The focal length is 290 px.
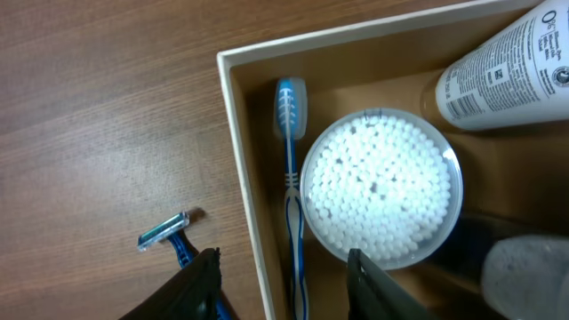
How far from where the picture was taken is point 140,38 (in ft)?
0.768

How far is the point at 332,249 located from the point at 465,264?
0.066 m

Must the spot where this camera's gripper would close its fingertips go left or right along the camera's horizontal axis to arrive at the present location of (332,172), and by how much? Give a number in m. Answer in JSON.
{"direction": "right", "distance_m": 0.025}

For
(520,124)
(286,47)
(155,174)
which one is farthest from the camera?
(155,174)

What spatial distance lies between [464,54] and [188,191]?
0.226m

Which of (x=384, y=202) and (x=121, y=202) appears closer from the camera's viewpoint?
(x=384, y=202)

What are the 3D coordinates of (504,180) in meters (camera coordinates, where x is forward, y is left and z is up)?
(0.220, -0.169, -0.015)

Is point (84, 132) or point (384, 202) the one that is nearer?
point (384, 202)

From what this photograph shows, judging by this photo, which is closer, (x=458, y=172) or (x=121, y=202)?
(x=458, y=172)

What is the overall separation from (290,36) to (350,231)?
0.163 meters

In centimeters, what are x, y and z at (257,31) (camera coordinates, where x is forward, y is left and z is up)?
(23.2, 2.3, 10.4)

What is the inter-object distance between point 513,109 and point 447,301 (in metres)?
0.158

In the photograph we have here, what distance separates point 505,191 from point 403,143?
13.7 cm

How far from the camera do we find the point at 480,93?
0.509ft

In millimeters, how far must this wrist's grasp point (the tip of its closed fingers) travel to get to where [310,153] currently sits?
65

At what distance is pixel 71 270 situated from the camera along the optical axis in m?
0.232

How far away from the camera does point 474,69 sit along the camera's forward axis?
0.157m

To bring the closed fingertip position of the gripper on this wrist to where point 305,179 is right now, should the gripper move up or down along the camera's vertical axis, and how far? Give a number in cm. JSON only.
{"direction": "up", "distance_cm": 2.4}

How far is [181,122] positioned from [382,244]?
17.5 cm

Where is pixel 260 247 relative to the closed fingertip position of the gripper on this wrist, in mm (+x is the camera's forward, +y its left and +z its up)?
(34, 10, -5)

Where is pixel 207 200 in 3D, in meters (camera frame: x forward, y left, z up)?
(0.231, 0.062, -0.032)

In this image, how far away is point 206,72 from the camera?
0.762ft

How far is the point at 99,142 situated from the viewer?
0.233 metres

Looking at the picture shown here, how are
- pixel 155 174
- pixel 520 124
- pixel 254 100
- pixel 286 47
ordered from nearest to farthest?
pixel 286 47
pixel 520 124
pixel 254 100
pixel 155 174

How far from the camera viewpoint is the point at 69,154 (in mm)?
234

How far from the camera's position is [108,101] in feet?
0.767

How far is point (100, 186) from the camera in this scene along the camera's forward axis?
0.233 m
